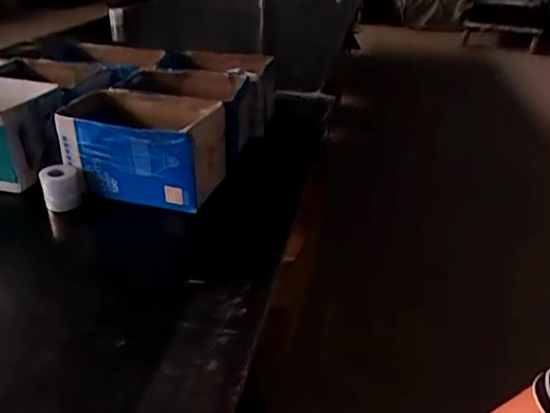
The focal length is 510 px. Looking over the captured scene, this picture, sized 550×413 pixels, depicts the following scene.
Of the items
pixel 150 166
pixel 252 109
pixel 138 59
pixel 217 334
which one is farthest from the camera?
pixel 138 59

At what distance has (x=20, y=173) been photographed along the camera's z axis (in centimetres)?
92.9

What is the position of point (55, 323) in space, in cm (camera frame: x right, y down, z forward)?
(-29.1, 15.5, 67.7)

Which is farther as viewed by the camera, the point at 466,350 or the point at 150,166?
the point at 466,350

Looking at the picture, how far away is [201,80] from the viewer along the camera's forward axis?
1.122 metres

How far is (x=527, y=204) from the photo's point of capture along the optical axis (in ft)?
4.668

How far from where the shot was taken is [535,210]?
4.849 ft

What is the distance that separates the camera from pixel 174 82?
1156 mm

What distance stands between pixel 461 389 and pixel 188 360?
98.5cm

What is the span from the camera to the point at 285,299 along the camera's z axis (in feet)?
5.008

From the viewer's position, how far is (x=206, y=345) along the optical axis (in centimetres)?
65.1

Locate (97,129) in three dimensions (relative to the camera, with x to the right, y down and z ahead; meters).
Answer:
(-0.298, -0.130, 0.861)

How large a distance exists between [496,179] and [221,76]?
78.3 centimetres

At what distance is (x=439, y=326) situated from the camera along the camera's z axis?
1.462m

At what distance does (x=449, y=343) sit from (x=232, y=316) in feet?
3.110

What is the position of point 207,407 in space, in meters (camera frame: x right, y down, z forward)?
(-0.075, 0.221, 0.565)

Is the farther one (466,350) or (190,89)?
(466,350)

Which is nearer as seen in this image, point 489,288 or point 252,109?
point 252,109

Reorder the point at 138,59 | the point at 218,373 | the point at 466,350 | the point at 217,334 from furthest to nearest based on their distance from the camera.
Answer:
1. the point at 466,350
2. the point at 138,59
3. the point at 217,334
4. the point at 218,373

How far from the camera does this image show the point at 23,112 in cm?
91.4

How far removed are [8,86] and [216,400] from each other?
79.2 centimetres

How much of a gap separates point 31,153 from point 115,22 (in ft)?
4.392

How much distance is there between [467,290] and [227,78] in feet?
2.816
